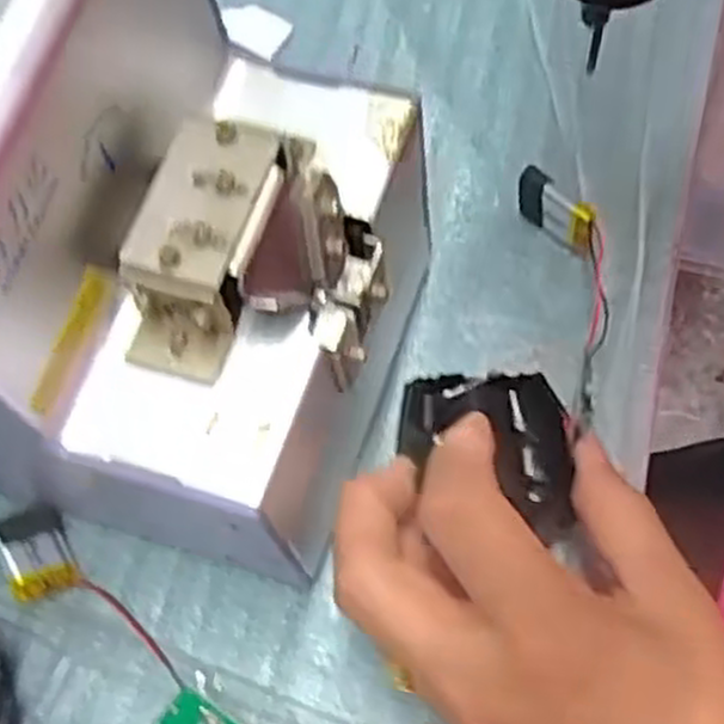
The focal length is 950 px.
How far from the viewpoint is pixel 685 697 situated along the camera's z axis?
0.21m

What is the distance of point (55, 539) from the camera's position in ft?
1.01

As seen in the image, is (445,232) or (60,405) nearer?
(60,405)

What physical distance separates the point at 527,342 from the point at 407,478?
0.08m

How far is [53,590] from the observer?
300 mm

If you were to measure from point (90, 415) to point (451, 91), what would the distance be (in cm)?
20.1

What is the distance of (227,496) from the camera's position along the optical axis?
23.0 centimetres

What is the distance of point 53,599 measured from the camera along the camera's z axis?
0.985 feet

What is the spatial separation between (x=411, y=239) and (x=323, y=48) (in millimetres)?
91

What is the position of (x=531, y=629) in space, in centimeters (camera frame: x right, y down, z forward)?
(3.9, 6.2, 21.1)

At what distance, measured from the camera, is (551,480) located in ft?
0.94

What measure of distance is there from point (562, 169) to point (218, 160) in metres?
0.16

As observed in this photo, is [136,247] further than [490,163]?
No

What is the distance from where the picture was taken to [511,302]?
338 millimetres

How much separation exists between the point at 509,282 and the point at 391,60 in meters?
0.10

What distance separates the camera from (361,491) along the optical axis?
0.845ft

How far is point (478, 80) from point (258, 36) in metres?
0.09

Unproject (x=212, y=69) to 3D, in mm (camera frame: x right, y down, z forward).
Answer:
(-41, -79, 290)

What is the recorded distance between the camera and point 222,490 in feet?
0.76

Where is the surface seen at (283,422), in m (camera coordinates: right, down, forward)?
(-0.019, 0.016, 0.237)
